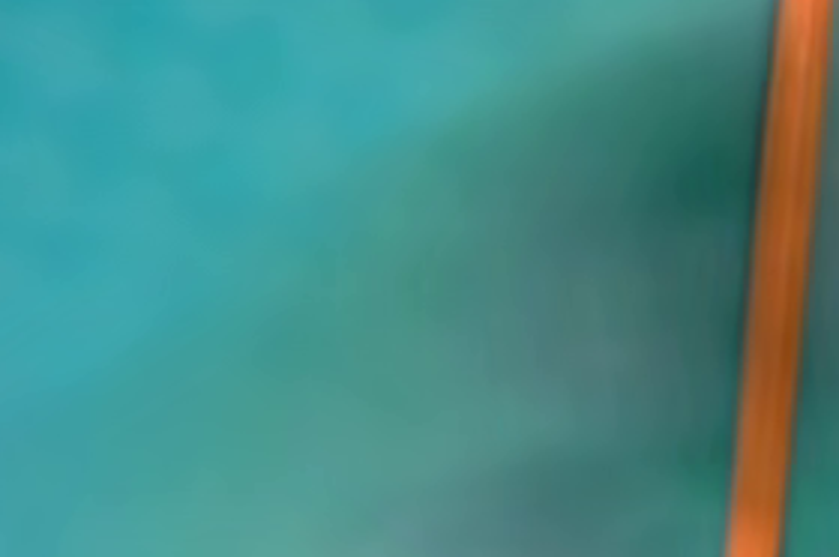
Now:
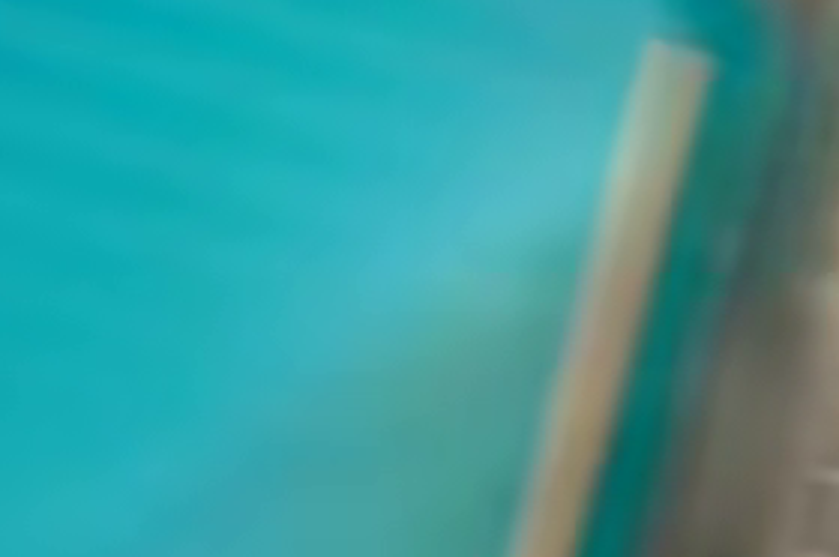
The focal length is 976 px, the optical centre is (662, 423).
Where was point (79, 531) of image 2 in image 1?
[257, 549]
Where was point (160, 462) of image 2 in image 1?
[390, 460]
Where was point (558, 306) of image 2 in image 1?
out of view
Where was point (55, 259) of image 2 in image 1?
[256, 116]
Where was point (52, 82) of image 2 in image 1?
out of view
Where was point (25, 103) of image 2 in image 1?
out of view
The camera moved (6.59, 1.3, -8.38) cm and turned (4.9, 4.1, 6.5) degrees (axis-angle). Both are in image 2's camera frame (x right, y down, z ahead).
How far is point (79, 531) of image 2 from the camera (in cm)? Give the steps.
In image 1: (257, 549)
Lens distortion: small
Without the rotation = (257, 549) rotated by (-4.9, -4.1, -6.5) degrees = (188, 692)
Shift in y = 692 - 531 = 161 px
Pixels from centre = 692 - 423 = 269 px
Depth = (focal length * move down - pixels from centre * move ahead) / shift = (976 * 1.3 - 269 * (-8.38)) / 161 = (1268.8 - (-2254.22)) / 161 = 3523.02 / 161 = 21.9 cm
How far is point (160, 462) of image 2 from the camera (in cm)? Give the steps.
In image 1: (390, 460)
Lens distortion: small
Without the rotation = (390, 460) rotated by (-4.9, -4.1, -6.5) degrees = (322, 581)
Shift in x = 322 - 160 = 162 px
Pixels from centre = 322 - 662 = -340 px
Depth = (focal length * move right - pixels from centre * move ahead) / shift = (976 * 6.59 - (-340) * (-8.38)) / 162 = (6431.84 - 2849.2) / 162 = 3582.64 / 162 = 22.1 cm
